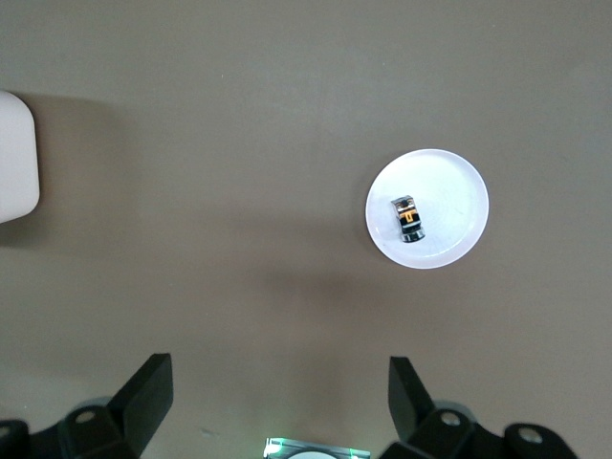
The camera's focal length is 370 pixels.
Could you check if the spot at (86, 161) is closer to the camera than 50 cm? no
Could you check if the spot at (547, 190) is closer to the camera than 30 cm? no
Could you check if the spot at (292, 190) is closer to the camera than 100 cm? yes
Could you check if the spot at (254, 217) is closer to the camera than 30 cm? no
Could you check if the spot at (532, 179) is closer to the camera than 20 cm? no
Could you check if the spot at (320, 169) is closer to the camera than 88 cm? yes
